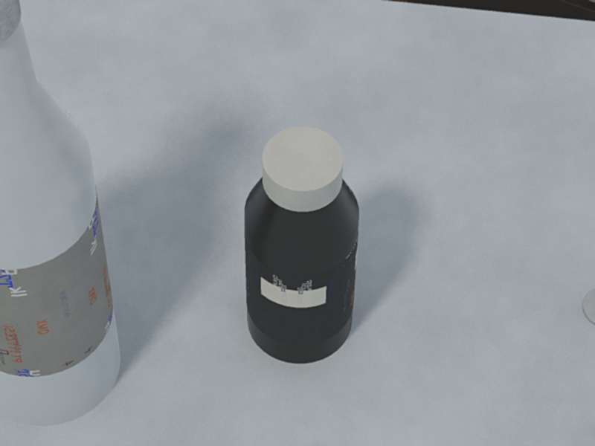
The surface at x=105, y=224 further away than the bottle near x=300, y=248? Return JSON.
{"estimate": true}
Estimate how far from the lens the surface at x=561, y=130 is. In inches, please. A rough figure will do. Return JSON.
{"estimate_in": 31}
What's the camera depth reading for the surface at x=110, y=311 (inches)? A rough figure will do. Return JSON.
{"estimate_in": 26}
Give the 3D distance separating the surface at x=105, y=224 and the bottle near x=300, y=248. In inches, please. A rough figure will do. Return JSON.
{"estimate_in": 5}
Relative to the camera, is the surface at x=316, y=88 farther off than the surface at x=317, y=209? Return JSON.
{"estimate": true}
How far is the surface at x=317, y=209 away from the surface at x=316, y=88 (inches)? A rough figure will do. Return JSON.
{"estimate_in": 7}
What depth does the camera see the surface at x=158, y=432 at (inches)? A rough figure will do. Return JSON.
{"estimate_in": 27}
